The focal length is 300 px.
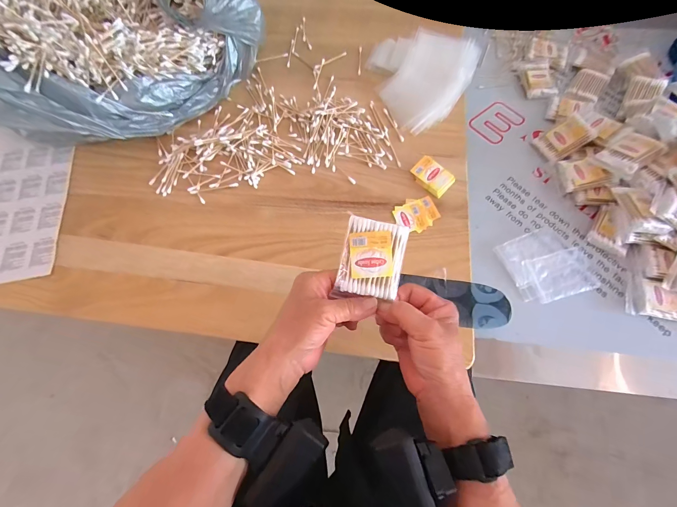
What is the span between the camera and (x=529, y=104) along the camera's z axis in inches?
22.82

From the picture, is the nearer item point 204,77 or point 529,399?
point 204,77

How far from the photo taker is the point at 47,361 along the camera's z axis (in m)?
0.878

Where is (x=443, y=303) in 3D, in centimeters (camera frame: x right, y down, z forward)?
(10.2, 4.8, 29.3)

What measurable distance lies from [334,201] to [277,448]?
1.055 ft

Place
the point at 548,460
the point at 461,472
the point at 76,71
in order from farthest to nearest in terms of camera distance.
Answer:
the point at 548,460 > the point at 76,71 > the point at 461,472

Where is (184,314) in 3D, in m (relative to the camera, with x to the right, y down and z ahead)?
(-0.197, 0.078, 0.387)

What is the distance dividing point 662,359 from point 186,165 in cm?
75.3

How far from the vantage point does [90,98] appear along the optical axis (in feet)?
1.357

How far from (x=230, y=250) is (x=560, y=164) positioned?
0.549m

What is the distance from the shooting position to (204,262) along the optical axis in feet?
1.357

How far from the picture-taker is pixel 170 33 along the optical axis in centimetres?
45.6

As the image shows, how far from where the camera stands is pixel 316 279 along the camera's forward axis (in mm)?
294

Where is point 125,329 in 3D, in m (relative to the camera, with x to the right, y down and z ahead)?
(-0.645, 0.230, 0.914)

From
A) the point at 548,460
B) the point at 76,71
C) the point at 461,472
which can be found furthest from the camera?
the point at 548,460

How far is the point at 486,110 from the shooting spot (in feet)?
1.898

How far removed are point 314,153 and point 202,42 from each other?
238mm

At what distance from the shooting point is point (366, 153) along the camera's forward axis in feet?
1.584

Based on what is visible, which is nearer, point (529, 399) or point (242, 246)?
point (242, 246)

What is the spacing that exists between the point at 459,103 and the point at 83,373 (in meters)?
1.184

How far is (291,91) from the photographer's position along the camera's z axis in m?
0.530

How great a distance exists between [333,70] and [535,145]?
388 mm

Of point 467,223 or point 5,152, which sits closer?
point 467,223
